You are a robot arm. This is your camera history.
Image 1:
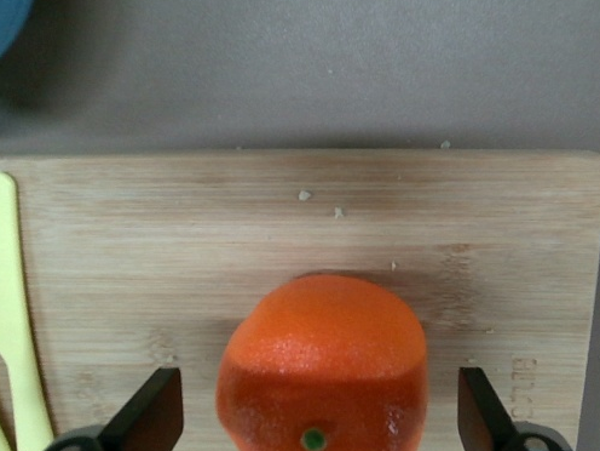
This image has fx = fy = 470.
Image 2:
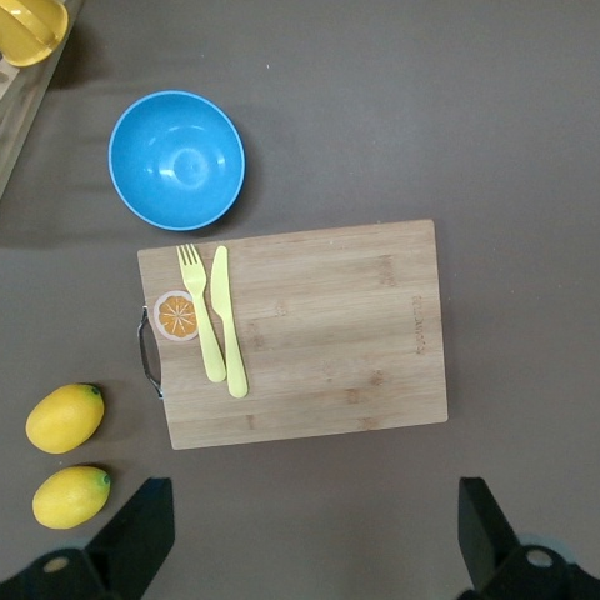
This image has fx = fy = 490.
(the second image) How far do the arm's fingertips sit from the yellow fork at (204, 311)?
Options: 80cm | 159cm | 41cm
41cm
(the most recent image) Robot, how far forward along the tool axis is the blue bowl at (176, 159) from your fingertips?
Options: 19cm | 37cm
37cm
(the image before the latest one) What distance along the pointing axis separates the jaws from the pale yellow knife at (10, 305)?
3cm
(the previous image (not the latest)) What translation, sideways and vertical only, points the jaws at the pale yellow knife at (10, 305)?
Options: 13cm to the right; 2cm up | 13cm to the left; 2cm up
13cm to the left; 2cm up
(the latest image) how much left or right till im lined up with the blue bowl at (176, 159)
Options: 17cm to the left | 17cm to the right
17cm to the left
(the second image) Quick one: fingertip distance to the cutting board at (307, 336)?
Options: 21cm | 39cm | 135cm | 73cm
39cm
